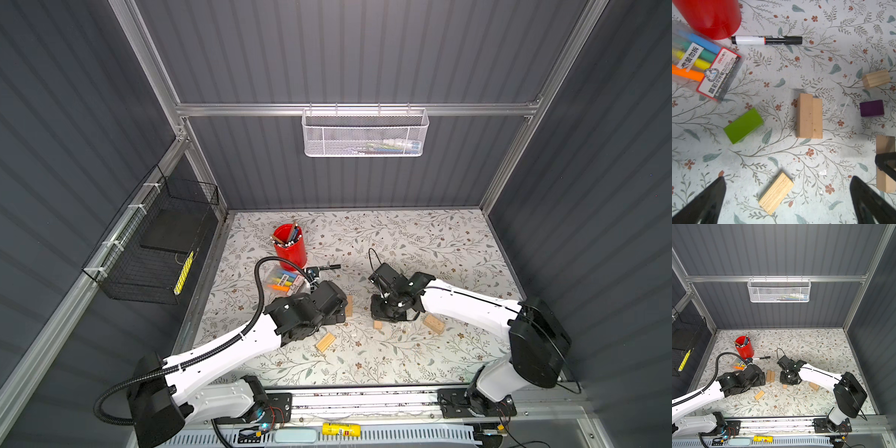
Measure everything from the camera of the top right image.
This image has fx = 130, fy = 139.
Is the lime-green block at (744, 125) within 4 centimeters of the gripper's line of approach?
No
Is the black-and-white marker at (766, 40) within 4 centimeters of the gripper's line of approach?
No
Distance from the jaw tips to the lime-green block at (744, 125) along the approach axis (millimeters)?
Around 118 millimeters
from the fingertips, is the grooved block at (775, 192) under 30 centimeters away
Yes
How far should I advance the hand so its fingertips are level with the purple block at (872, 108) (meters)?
Around 0.179 meters
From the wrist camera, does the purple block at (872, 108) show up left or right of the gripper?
Right
